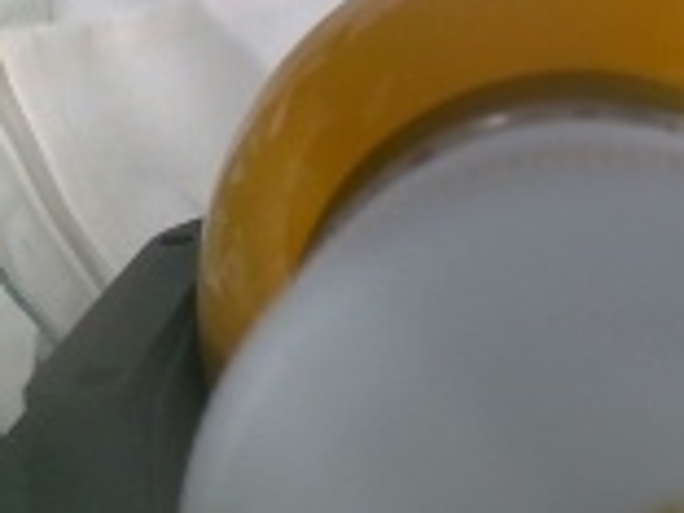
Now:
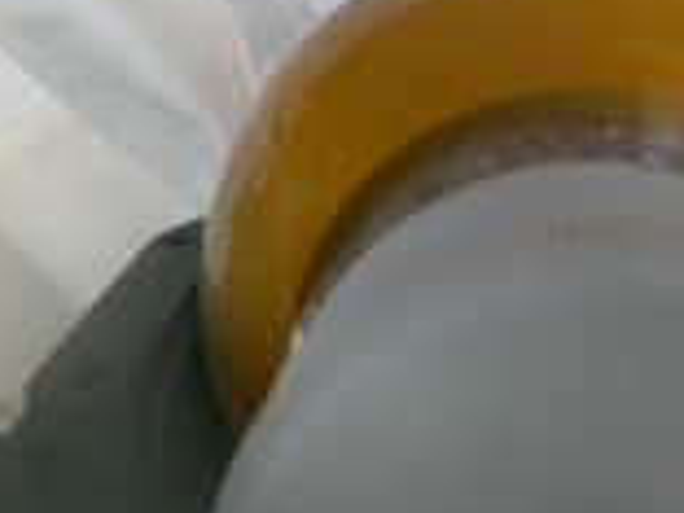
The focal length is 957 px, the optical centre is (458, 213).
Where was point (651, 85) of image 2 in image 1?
moved
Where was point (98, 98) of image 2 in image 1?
out of view
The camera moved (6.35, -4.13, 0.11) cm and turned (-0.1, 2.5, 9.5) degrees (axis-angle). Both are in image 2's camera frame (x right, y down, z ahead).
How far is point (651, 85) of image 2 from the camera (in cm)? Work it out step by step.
In image 1: it moved, so can't triangulate
Estimated depth ≈ 7.8 cm
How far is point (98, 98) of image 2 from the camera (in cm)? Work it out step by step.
In image 1: out of view, so can't triangulate
Estimated depth ≈ 23.3 cm
